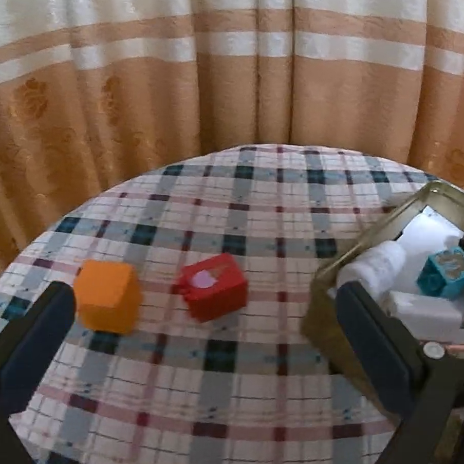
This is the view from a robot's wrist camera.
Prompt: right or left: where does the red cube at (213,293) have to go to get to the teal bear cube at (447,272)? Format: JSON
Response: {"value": "right"}

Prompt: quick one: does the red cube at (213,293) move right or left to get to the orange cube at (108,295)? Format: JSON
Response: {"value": "left"}

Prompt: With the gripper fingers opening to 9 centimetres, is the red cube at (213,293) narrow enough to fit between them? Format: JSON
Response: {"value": true}

